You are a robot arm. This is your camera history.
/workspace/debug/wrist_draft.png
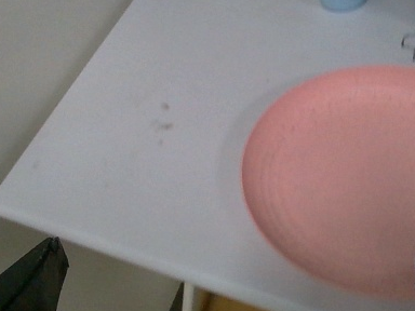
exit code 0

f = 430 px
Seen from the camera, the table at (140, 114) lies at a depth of 510 mm.
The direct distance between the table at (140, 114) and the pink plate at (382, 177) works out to 275 mm.
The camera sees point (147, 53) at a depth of 573 mm.
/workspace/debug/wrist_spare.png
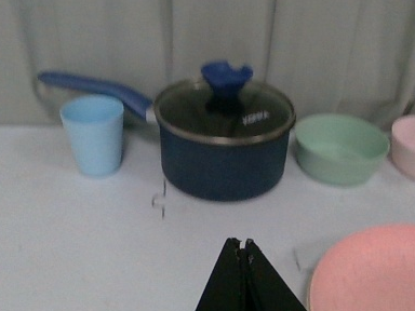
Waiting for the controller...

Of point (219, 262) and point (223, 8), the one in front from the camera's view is point (219, 262).
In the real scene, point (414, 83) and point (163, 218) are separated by 383 mm, point to point.
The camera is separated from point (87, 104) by 540 mm.
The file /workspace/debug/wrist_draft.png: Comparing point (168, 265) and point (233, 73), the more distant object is point (233, 73).
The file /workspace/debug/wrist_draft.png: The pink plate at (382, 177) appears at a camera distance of 386 mm.
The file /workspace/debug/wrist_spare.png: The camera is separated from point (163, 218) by 484 mm.
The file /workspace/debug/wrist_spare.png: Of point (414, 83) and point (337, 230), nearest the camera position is point (337, 230).
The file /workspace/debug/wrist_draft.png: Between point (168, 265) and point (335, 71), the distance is 249 mm.
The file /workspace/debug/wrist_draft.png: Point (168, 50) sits 566 mm from the camera.
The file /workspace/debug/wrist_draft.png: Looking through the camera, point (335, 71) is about 435 mm away.
